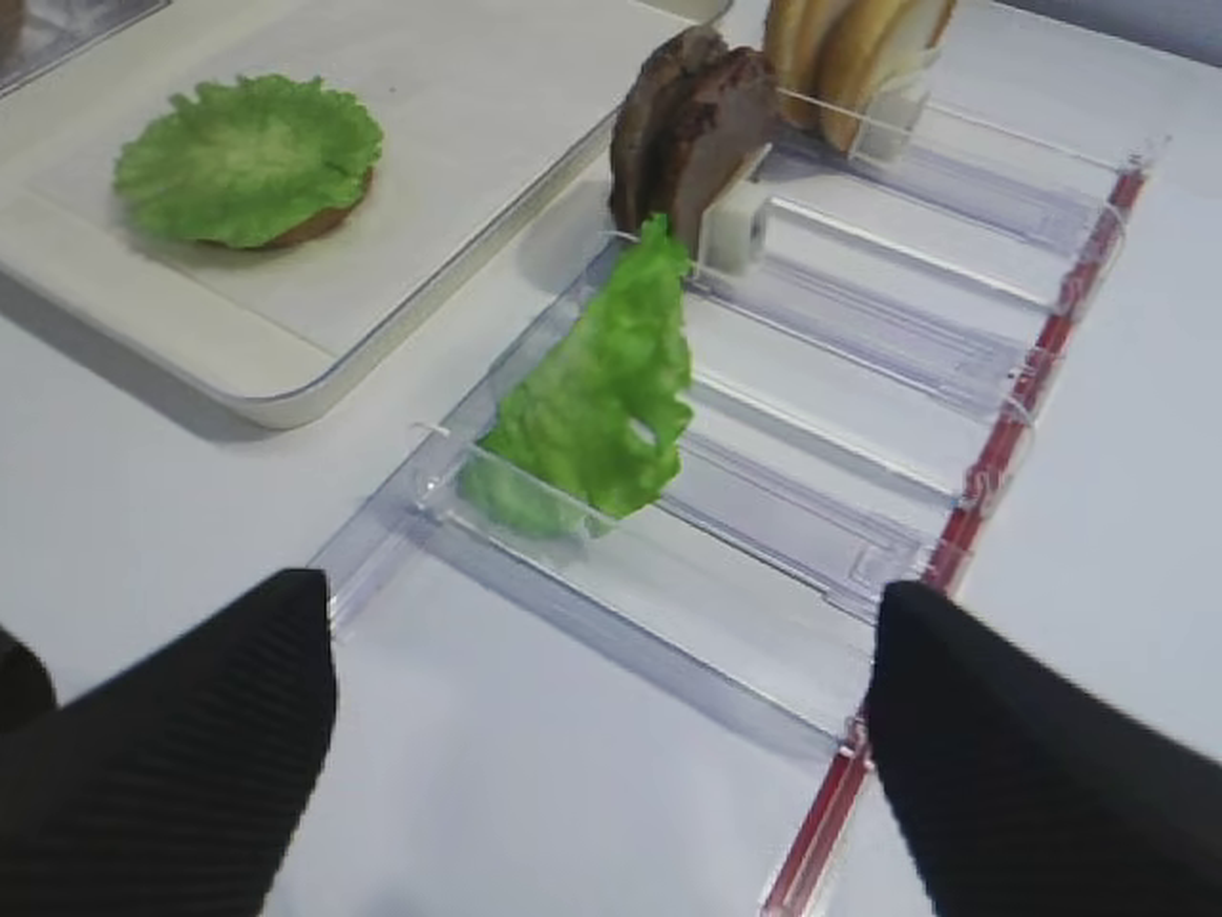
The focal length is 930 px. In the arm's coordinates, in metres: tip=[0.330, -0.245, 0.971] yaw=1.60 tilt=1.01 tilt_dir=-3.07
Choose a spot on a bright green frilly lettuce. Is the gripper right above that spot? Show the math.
Bright green frilly lettuce: at (249, 157)
Spot straight below the gripper: (644, 889)
Error right in the image ≈ -0.174 m
Error up in the image ≈ 0.299 m
Image right, in the arm's axes = (cos(yaw), sin(yaw)) = (cos(1.60), sin(1.60)) = (-0.029, 1.000)
Image up, in the arm's axes = (-sin(yaw), cos(yaw)) = (-1.000, -0.029)
Move = error right * image right + error up * image up = -0.174 * (-0.029, 1.000) + 0.299 * (-1.000, -0.029) = (-0.294, -0.183) m
Goal = tip + move = (0.330, -0.245) + (-0.294, -0.183) = (0.036, -0.428) m
Length of the move = sqrt((-0.294)^2 + (-0.183)^2) = 0.346 m
Lined up (within 0.02 m)? 0.346 >= 0.02, so no
